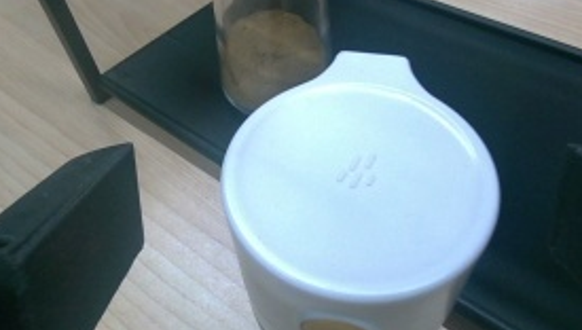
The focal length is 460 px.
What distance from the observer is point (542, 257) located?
23.8 centimetres

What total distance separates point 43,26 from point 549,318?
1.481 feet

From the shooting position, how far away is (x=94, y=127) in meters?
0.33

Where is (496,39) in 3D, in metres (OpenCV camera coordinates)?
(0.162, -0.099, 0.352)

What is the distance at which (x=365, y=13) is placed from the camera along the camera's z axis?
0.38 metres

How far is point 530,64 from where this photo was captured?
33.1 centimetres

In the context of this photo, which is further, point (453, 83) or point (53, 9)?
point (453, 83)

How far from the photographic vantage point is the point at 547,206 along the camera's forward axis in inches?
10.11

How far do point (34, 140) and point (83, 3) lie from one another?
183 millimetres

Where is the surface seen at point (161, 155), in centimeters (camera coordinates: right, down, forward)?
(-8.6, -0.7, 31.2)

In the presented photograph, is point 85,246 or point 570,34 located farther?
point 570,34

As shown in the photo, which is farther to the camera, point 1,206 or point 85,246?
point 1,206

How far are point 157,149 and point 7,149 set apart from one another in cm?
10.6

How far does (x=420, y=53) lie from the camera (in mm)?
345

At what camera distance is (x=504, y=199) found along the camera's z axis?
0.26 metres

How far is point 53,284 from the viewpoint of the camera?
0.227 ft

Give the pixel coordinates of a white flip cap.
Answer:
(358, 185)

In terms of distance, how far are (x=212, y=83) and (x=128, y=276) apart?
147mm
